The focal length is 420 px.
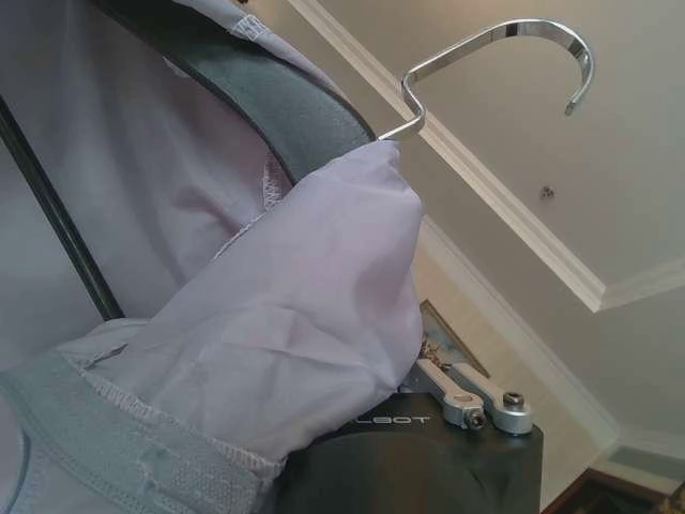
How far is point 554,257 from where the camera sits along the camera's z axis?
7.847 feet

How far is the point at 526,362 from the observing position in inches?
126.06

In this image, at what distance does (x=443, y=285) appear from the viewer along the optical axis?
132.77 inches

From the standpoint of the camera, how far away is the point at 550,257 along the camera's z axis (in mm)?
2395

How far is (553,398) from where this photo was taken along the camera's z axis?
3.14 metres

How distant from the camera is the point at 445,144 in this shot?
8.434ft

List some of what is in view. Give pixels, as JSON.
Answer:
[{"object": "silver hook", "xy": [512, 30]}]

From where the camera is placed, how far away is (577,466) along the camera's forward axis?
3053 millimetres
